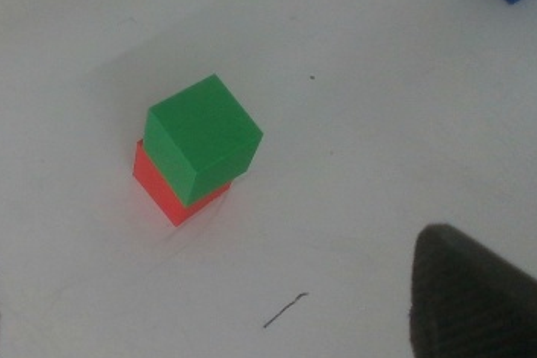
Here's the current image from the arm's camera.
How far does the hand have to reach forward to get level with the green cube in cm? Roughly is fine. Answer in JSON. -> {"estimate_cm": 28}
